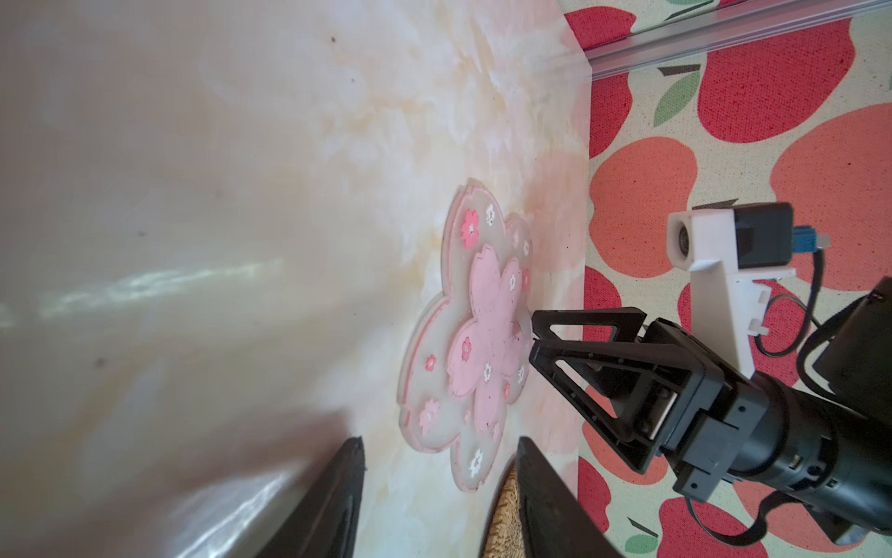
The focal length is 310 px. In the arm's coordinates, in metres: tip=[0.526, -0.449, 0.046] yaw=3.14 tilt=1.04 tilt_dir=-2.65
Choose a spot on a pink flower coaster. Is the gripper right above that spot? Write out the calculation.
Pink flower coaster: at (462, 378)
Where the gripper would land: (376, 429)
Gap right in the picture: about 0.060 m
Gap up in the picture: about -0.001 m
Picture right, in the arm's axes = (cos(yaw), sin(yaw)) = (cos(3.14), sin(3.14)) = (-1.000, 0.002)
Picture up, in the arm's axes = (-sin(yaw), cos(yaw)) = (-0.002, -1.000)
Move = gap right * picture right + gap up * picture up = 0.060 * (-1.000, 0.002) + (-0.001) * (-0.002, -1.000) = (-0.060, 0.001) m
Target = tip + move = (0.526, -0.449) + (-0.060, 0.001) = (0.466, -0.448) m
Distance to move = sqrt((-0.060)^2 + 0.001^2) = 0.060 m
Lined up (within 0.02 m)? 0.060 >= 0.02, so no
